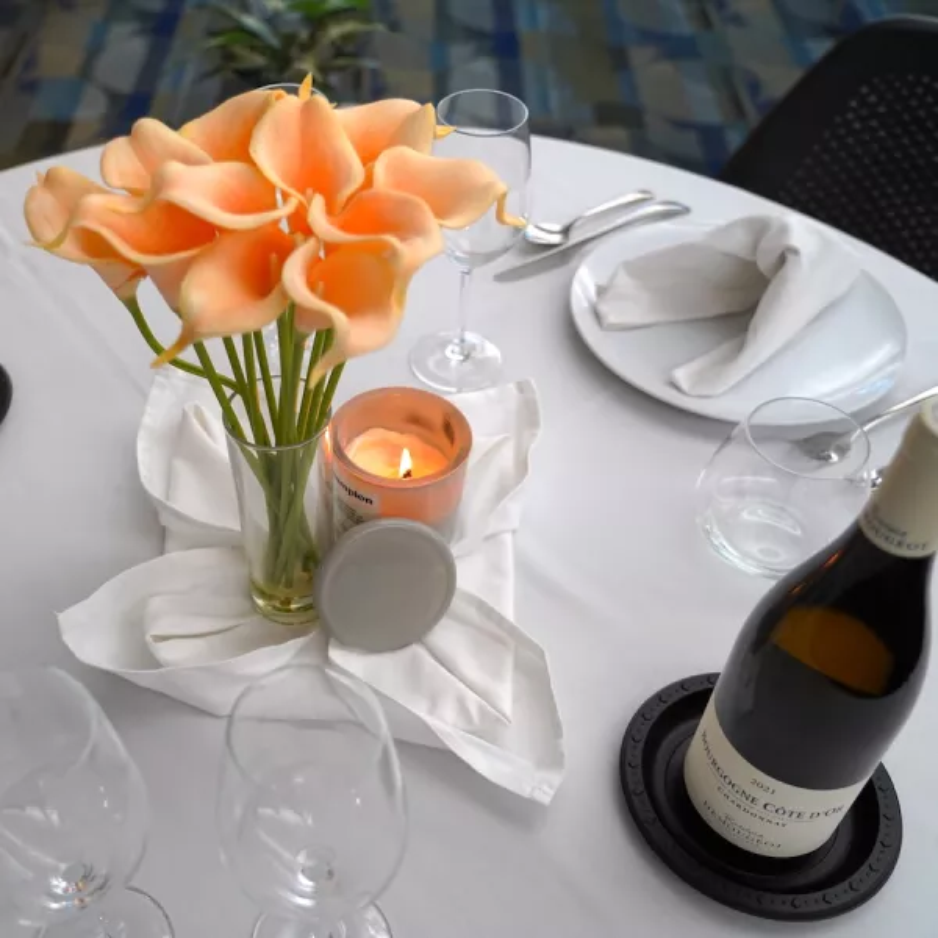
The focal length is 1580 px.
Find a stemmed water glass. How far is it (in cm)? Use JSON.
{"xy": [482, 239], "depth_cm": 115.0}
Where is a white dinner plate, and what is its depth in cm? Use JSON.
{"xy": [799, 369], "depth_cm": 121.7}
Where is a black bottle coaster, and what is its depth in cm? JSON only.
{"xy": [732, 865], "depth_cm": 90.8}
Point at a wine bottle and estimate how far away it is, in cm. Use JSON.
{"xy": [824, 669], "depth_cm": 89.0}
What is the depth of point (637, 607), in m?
1.040
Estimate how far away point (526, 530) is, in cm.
108.7
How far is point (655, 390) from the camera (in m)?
1.184
